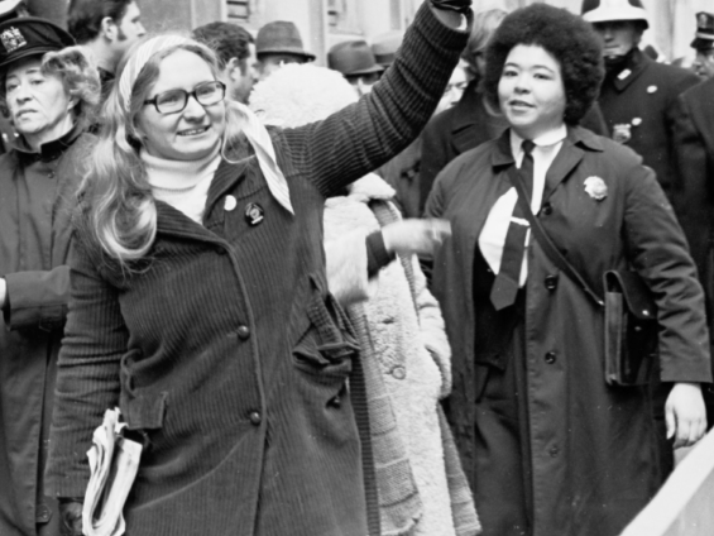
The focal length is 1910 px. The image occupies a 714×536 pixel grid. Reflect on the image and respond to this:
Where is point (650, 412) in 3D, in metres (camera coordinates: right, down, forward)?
(0.88, 0.43, 5.78)

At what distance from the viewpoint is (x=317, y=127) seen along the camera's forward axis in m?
4.27

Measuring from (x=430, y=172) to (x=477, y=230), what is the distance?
6.66ft

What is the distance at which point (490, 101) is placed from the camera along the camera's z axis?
20.7 ft

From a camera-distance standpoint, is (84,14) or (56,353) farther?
(84,14)

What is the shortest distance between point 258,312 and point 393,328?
1330mm

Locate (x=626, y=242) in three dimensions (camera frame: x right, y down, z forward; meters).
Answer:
(0.80, -0.08, 5.71)

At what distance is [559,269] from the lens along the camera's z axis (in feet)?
18.6

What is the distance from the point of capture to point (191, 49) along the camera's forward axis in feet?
13.8

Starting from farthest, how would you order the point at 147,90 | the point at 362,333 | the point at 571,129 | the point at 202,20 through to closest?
the point at 202,20 → the point at 571,129 → the point at 362,333 → the point at 147,90

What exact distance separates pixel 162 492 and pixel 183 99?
852 mm

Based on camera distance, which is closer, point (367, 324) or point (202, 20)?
point (367, 324)

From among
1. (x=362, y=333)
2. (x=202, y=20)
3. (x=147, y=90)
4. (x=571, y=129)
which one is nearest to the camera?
(x=147, y=90)

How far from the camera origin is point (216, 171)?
4164 mm

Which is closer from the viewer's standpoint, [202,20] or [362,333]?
[362,333]

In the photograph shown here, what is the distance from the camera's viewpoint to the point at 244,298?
4.06 meters

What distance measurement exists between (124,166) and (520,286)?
183 cm

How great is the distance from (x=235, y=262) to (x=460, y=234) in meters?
1.81

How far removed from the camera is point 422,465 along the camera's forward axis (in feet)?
17.9

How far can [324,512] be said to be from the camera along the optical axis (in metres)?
4.09

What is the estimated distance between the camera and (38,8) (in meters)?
7.68

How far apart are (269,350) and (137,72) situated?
26.6 inches

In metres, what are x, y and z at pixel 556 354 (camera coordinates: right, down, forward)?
(0.58, 0.25, 5.63)
